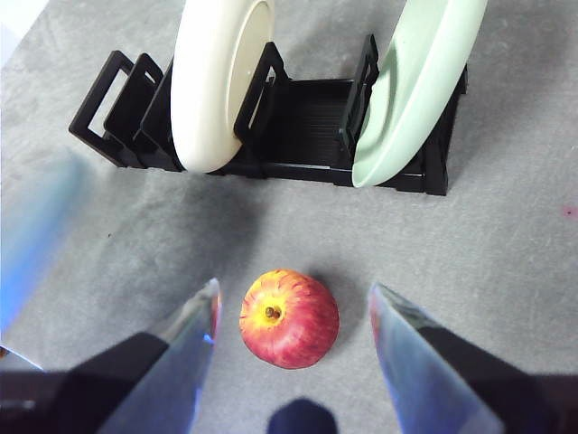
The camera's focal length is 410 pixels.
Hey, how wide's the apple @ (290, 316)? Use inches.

2.8

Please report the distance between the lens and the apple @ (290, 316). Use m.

0.276

